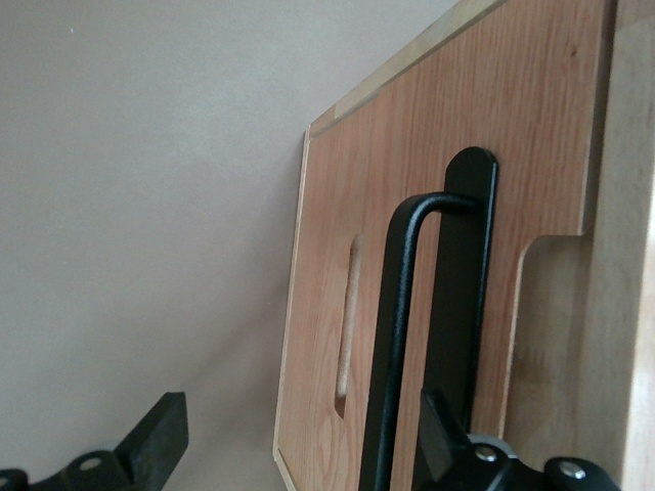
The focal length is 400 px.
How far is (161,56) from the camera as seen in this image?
0.339 metres

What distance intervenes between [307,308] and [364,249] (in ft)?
0.364

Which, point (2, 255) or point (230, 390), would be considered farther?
point (230, 390)

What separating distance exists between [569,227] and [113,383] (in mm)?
362

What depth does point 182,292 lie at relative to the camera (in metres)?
0.356

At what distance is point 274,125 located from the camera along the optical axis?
0.377 meters

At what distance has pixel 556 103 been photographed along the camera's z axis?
0.127 metres

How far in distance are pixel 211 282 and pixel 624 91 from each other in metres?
0.327

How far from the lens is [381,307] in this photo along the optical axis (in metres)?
0.153

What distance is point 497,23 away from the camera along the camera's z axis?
0.508 feet

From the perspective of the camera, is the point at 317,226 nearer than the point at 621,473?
No

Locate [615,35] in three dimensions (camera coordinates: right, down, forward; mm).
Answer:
(82, -62, 114)

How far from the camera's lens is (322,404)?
0.282 metres

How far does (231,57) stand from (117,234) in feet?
0.616

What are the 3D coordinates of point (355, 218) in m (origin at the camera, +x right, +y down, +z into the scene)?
(0.016, -0.021, 0.259)

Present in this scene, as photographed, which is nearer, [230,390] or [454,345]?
[454,345]

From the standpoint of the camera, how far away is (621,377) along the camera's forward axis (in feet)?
0.347
